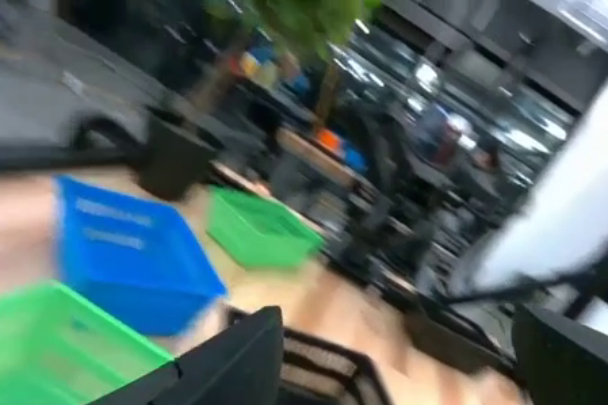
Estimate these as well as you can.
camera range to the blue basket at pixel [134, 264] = 43.7 cm
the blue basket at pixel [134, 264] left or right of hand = left
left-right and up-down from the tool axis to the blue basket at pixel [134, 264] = left: 23.4 cm; down: 10.9 cm
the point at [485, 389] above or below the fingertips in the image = below
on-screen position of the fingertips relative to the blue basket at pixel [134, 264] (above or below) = below
